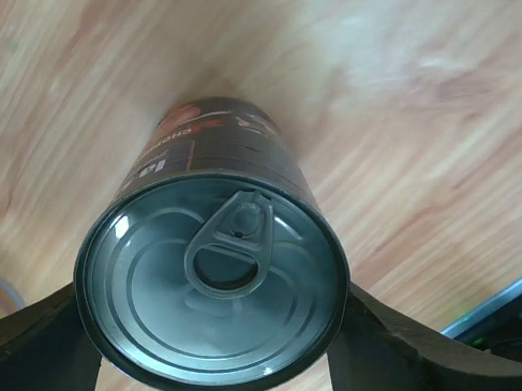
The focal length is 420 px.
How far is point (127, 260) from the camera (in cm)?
10.4
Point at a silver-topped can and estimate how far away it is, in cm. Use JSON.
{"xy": [212, 276], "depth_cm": 10.6}
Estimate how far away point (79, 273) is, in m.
0.105
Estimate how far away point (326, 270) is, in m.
0.107
